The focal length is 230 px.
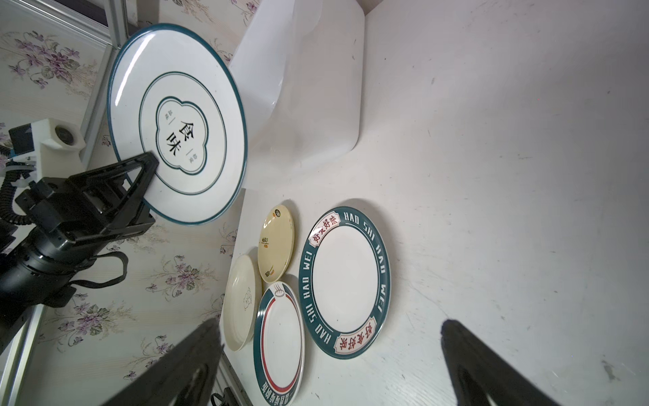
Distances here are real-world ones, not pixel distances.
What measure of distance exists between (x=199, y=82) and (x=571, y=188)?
327 mm

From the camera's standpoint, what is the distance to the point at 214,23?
567mm

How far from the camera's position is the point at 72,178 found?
0.795ft

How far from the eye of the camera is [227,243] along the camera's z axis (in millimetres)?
773

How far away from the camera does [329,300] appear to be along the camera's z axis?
1.099 feet

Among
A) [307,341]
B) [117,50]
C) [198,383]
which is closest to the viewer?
[198,383]

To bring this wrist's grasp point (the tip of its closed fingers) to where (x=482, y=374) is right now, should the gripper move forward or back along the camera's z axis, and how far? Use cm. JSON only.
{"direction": "back", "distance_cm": 2.4}

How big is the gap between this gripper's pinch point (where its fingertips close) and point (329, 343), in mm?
241

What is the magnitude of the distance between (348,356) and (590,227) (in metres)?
0.246

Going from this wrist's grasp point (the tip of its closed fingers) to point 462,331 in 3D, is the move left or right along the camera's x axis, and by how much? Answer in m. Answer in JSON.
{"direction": "right", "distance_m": 0.051}

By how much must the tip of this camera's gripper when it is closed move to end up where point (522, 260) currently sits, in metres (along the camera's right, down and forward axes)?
(0.154, -0.008, 0.084)

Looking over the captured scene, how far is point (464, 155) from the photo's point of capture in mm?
230

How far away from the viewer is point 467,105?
0.781 feet

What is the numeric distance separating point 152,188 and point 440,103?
0.353m

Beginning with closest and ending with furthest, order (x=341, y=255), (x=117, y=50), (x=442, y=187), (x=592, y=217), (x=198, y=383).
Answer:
1. (x=198, y=383)
2. (x=592, y=217)
3. (x=442, y=187)
4. (x=341, y=255)
5. (x=117, y=50)

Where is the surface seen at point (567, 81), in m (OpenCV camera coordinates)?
(0.191, -0.089, 0.180)

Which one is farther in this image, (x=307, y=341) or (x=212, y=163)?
(x=307, y=341)

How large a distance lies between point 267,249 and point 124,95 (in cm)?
35.3

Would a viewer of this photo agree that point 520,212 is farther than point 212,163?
No

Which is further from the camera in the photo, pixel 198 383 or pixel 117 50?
pixel 117 50

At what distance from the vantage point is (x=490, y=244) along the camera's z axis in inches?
7.77

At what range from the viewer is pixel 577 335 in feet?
0.492

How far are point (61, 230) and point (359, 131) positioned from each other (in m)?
0.365

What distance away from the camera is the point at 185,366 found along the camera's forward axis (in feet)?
0.242

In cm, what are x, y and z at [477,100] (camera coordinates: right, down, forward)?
(15.3, -9.6, 23.1)

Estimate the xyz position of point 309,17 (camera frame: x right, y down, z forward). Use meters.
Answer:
(-0.021, -0.208, 0.275)

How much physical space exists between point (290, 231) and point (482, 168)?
1.092 feet
